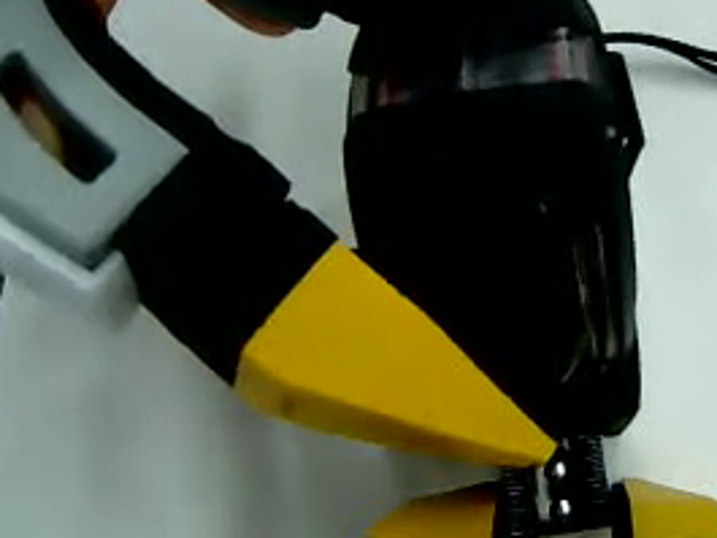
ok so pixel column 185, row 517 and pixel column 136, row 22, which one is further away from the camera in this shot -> pixel column 136, row 22
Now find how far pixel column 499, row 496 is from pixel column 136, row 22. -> ~13.2 inches
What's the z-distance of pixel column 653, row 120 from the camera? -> ~6.0 inches
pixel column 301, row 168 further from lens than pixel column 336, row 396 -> yes
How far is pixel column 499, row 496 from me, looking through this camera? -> ~4.0 inches
